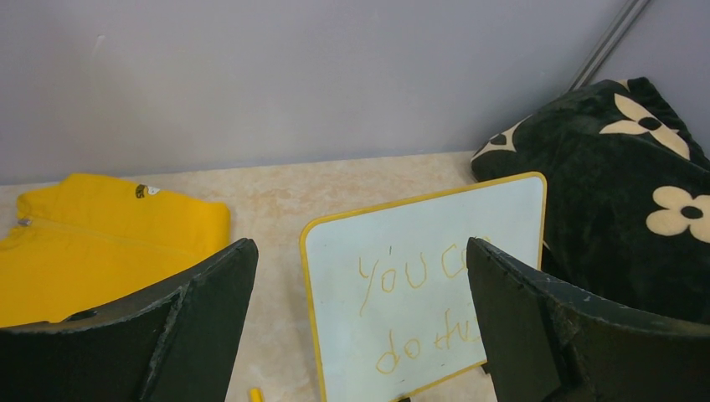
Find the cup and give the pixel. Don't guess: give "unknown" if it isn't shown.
unknown
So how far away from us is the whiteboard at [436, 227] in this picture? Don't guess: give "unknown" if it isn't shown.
approximately 43.8 centimeters
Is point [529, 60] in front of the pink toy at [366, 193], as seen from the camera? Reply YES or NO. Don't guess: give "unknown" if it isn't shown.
unknown
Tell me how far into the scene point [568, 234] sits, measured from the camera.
approximately 65.0 centimeters
